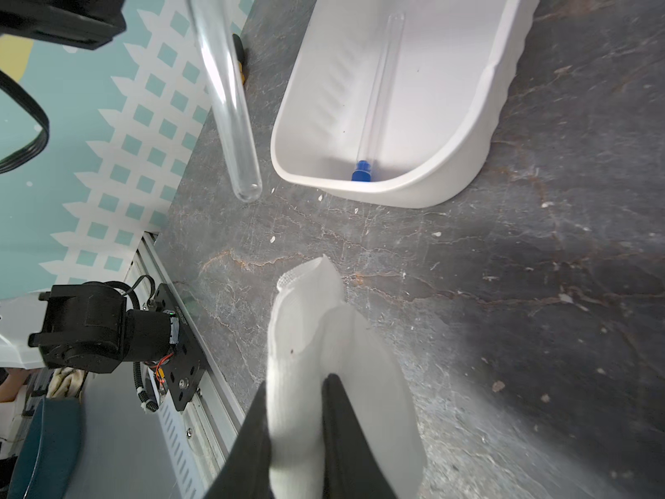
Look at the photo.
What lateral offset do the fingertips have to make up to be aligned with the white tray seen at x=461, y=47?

Right by 12.7 cm

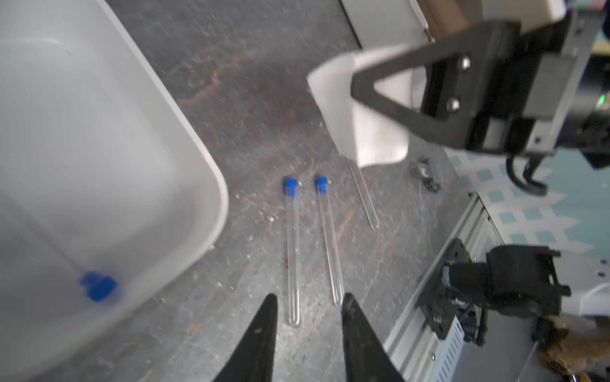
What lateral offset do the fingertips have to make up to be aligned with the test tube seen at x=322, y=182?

Right by 2.2 cm

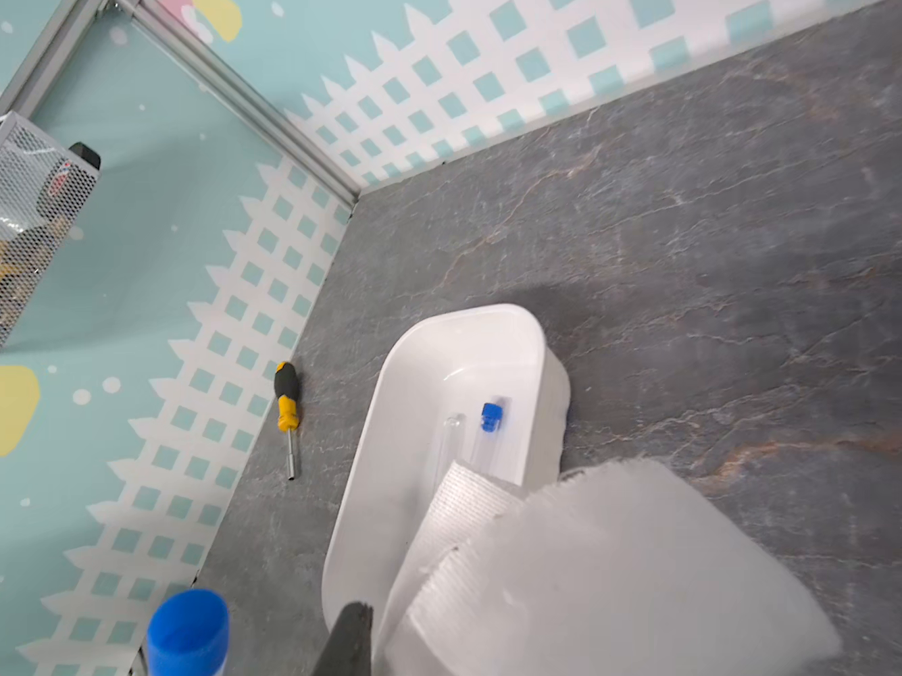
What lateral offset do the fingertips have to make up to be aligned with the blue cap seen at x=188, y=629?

Left by 4.5 cm

